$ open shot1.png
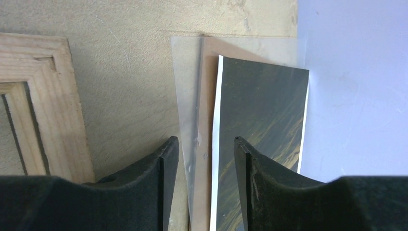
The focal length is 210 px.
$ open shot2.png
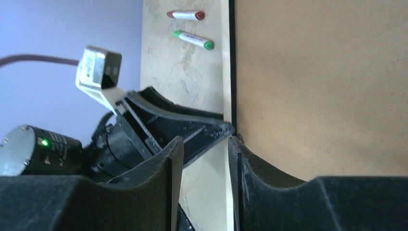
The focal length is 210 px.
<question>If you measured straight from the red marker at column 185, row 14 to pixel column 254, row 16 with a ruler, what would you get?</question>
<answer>0.153 meters.</answer>
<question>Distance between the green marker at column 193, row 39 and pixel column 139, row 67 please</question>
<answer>0.377 meters.</answer>
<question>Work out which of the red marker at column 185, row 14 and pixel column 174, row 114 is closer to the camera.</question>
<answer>Pixel column 174, row 114.</answer>
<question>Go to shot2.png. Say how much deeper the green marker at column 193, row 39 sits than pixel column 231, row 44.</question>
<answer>0.065 meters.</answer>
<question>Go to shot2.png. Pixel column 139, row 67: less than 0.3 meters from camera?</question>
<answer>No.</answer>
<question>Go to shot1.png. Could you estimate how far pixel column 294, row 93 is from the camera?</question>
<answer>0.346 meters.</answer>
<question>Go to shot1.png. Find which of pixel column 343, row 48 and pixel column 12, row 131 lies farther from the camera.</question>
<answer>Pixel column 343, row 48.</answer>
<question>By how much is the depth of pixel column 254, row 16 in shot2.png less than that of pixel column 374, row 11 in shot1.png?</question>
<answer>0.075 meters.</answer>
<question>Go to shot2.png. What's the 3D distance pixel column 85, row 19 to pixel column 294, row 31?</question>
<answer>0.546 meters.</answer>
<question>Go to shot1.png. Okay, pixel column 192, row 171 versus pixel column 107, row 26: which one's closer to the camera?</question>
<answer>Pixel column 107, row 26.</answer>
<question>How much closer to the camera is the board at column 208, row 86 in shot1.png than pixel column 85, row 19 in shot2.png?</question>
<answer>0.353 meters.</answer>
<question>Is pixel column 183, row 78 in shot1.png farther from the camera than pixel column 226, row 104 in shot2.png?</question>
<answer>No.</answer>
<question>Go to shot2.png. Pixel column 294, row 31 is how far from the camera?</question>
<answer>0.191 meters.</answer>
